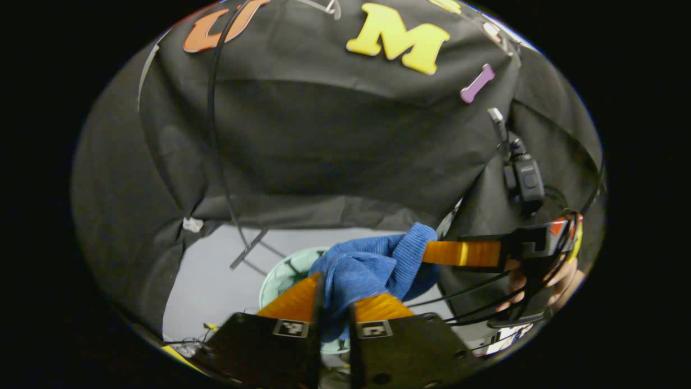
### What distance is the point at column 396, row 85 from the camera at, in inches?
18.2 inches.

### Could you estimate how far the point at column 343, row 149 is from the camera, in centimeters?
63.5 centimeters.

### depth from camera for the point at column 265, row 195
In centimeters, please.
74.4 centimeters.

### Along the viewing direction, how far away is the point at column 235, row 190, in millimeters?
690 millimeters.

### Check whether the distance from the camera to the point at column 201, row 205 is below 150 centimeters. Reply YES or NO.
YES.

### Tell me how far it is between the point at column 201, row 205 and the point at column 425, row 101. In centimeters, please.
122.4 centimeters.

